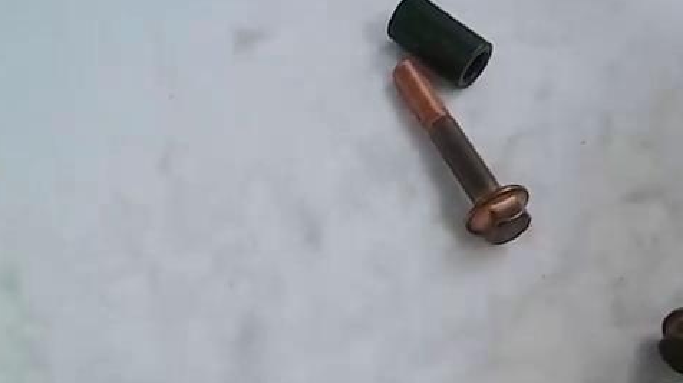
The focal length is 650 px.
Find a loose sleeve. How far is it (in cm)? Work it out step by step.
Position in the image: (441, 38)
Endpoints: (394, 9), (482, 71)
Span in pixels = √((482 - 394)² + (71 - 9)²) = 108 px
True span ≈ 4.1 cm
Depth = focal length · true span / span in pixels = 650 · 4.1 / 108 = 24.7 cm
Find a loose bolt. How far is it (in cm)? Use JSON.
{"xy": [459, 149], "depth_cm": 22.1}
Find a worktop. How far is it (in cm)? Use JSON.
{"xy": [85, 144], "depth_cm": 23.5}
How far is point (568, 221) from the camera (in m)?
0.220
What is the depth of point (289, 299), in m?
0.209
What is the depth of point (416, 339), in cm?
20.3
